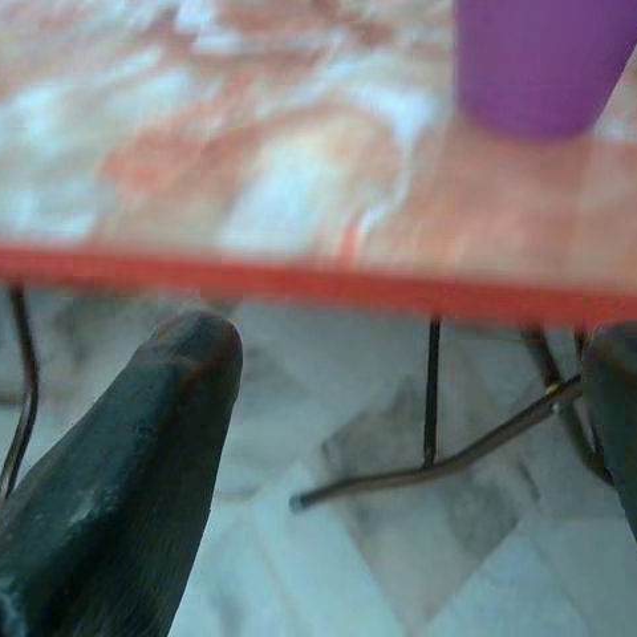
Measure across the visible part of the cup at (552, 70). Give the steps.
True span ≈ 5.6 cm
Edges: (457, 70), (623, 70)
Apparent span = 623 - 457 = 166 px
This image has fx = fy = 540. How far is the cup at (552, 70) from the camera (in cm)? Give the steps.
Depth = focal length × true span / apparent span = 540 × 5.6 / 166 = 18.2 cm
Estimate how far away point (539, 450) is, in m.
0.886
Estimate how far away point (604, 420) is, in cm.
9.4
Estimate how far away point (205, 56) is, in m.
0.252
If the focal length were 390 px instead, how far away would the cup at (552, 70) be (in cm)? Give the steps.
Depth = focal length × true span / apparent span = 390 × 5.6 / 166 = 13.2 cm
